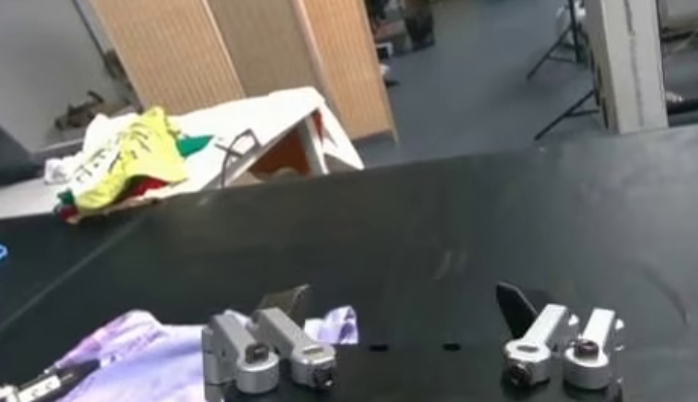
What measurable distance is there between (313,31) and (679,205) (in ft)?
7.470

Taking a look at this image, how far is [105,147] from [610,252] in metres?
0.987

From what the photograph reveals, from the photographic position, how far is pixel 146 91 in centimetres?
257.6

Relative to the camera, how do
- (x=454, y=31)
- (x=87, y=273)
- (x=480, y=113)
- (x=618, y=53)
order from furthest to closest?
(x=454, y=31) > (x=480, y=113) > (x=618, y=53) > (x=87, y=273)

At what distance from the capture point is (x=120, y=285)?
0.683 metres

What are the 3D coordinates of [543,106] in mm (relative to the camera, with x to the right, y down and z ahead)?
(1094, -527, 2707)

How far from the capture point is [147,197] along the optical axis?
931mm

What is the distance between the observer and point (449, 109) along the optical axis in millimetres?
3150

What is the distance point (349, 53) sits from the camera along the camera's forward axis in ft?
8.710

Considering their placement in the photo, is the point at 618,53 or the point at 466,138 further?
the point at 466,138

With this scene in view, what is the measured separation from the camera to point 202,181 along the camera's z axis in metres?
0.998

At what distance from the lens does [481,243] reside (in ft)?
1.600

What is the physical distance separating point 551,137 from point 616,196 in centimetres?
203.5

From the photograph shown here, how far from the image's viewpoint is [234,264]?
625 mm

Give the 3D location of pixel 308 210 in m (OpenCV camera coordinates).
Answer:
(-0.053, 0.012, 0.684)

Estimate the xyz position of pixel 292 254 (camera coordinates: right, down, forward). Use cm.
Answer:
(-6.6, 6.2, 59.8)

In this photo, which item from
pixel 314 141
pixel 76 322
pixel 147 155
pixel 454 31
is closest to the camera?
pixel 76 322

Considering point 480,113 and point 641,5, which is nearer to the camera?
point 641,5

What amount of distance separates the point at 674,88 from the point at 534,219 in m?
2.516

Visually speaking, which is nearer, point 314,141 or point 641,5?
point 641,5

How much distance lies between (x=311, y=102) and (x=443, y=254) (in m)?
0.909

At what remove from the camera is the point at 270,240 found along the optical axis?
64.7cm

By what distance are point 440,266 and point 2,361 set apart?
0.527 meters
